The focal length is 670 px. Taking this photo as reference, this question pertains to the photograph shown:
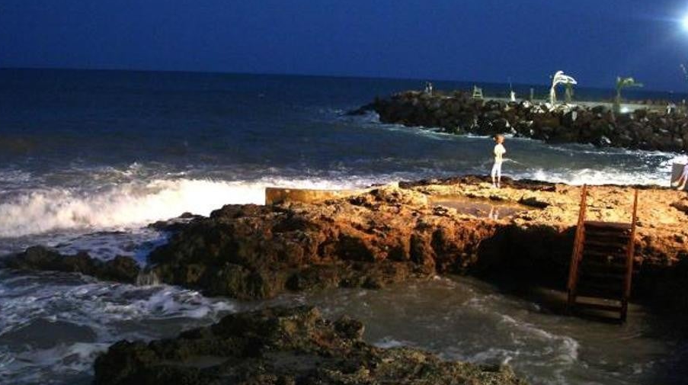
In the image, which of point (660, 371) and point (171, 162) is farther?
point (171, 162)

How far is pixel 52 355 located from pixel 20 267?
14.3 feet

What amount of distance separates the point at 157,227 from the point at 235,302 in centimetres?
549

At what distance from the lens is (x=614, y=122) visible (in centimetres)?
3820

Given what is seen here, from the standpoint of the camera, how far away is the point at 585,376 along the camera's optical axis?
28.1 ft

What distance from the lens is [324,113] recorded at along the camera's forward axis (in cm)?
6116

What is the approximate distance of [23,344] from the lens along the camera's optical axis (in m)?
9.46

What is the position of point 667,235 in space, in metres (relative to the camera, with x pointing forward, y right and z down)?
(11.50, 5.63, 0.76)

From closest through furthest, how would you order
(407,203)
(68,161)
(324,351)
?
(324,351), (407,203), (68,161)

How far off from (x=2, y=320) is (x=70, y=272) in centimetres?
236

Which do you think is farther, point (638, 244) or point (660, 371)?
point (638, 244)

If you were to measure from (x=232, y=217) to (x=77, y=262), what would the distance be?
301 cm

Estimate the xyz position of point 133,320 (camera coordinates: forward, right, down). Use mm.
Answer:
(10427, -3189, 1939)

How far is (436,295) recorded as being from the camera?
11581 mm

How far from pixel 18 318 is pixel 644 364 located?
9083 millimetres

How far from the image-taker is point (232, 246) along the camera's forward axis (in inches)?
489

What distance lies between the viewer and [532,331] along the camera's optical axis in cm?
1007

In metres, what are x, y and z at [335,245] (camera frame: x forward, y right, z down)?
(12.68, -0.15, 0.98)

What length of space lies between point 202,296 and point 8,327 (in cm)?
291

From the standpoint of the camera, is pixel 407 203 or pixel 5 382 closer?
pixel 5 382

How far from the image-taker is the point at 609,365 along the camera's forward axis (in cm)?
893

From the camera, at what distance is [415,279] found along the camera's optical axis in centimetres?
1228

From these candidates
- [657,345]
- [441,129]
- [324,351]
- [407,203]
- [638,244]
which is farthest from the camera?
[441,129]
